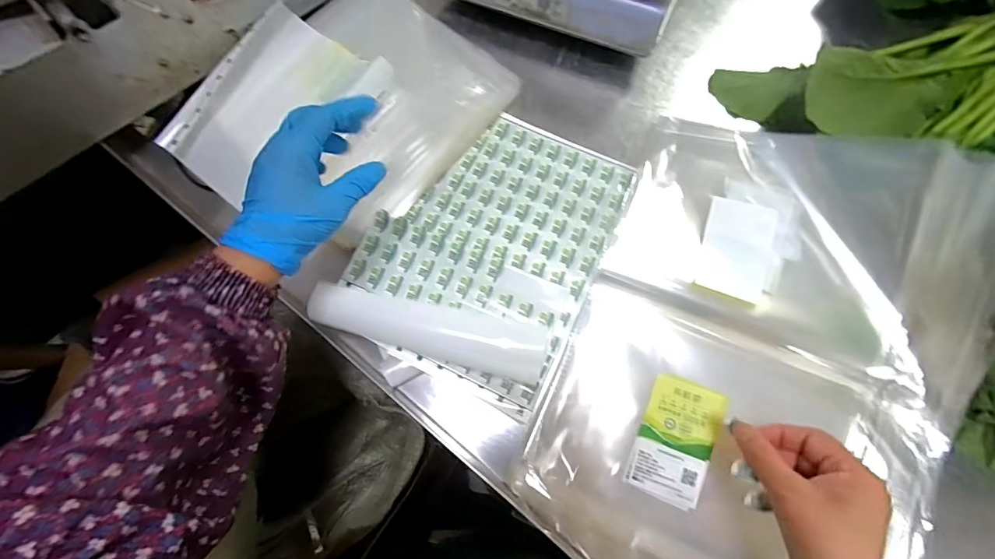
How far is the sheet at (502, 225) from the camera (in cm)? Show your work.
Edges: (554, 134), (440, 368)
Physical span ~ 26.7 cm
Span in the image = sqrt((554 - 440)**2 + (368 - 134)**2) = 260 px
Focal length ~ 450 px
Distance = focal length * physical span / span in the image = 450 * 26.7 / 260 = 46.2 cm
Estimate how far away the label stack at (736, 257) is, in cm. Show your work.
Edges: (750, 203), (729, 297)
Physical span ~ 9.3 cm
Span in the image = sqrt((750 - 729)**2 + (297 - 203)**2) = 96 px
Distance = focal length * physical span / span in the image = 450 * 9.3 / 96 = 43.6 cm
